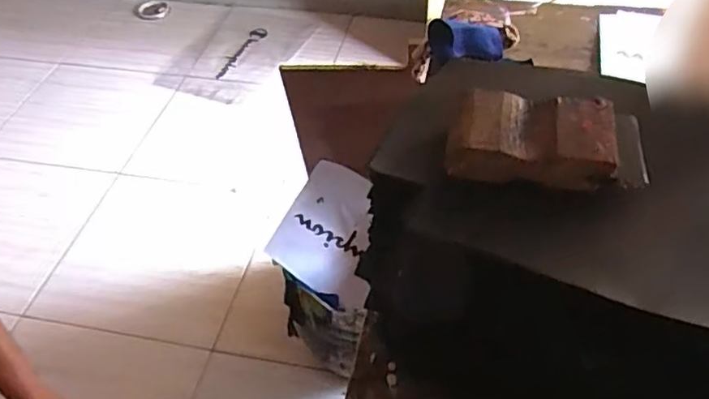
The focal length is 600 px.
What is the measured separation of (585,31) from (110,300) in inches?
39.24

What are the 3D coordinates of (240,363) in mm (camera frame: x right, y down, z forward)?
(-206, 297, 1091)

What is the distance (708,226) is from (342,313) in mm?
647

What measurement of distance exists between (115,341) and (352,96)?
682mm

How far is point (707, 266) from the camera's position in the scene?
277 mm

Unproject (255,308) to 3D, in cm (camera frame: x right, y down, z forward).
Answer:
(-18.9, 20.8, 114.9)

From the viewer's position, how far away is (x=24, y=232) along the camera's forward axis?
4.306 feet

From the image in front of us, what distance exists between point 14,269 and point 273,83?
776 millimetres

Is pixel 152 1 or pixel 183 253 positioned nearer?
pixel 183 253

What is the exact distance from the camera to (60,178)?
1427 millimetres

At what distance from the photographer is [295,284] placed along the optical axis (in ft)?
3.012

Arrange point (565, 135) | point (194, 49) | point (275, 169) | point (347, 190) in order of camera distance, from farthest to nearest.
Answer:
point (194, 49), point (275, 169), point (347, 190), point (565, 135)

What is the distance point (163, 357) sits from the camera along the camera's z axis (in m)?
1.115

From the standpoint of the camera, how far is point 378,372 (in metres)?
0.403

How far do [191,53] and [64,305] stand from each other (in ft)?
2.750

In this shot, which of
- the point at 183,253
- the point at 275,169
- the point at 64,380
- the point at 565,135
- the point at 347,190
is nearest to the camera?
the point at 565,135

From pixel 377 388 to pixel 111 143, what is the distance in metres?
1.280

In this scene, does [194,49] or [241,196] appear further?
[194,49]

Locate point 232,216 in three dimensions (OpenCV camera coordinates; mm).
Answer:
(-273, 37, 1347)

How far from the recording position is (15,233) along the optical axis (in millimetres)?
1314

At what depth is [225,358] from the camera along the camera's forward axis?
1.104 metres

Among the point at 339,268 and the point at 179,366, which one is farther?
the point at 179,366

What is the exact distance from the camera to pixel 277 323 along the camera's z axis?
112.3 cm
